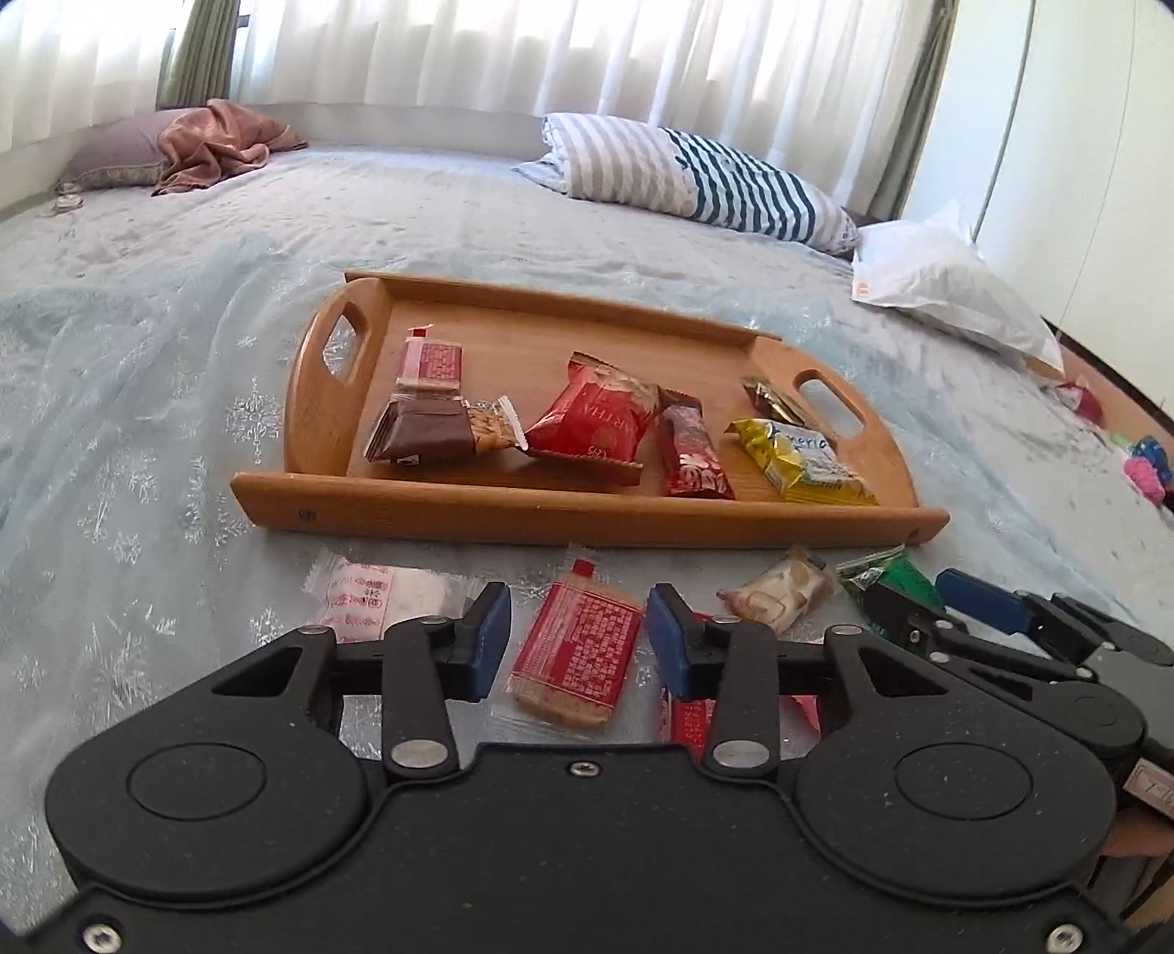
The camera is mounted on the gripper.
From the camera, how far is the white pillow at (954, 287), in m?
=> 0.871 metres
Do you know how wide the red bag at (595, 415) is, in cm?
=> 4.5 centimetres
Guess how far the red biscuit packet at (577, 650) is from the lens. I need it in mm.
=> 173 millimetres
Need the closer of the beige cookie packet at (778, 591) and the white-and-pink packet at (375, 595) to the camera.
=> The white-and-pink packet
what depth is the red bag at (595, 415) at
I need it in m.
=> 0.250 metres
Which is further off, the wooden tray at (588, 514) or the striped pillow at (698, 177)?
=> The striped pillow
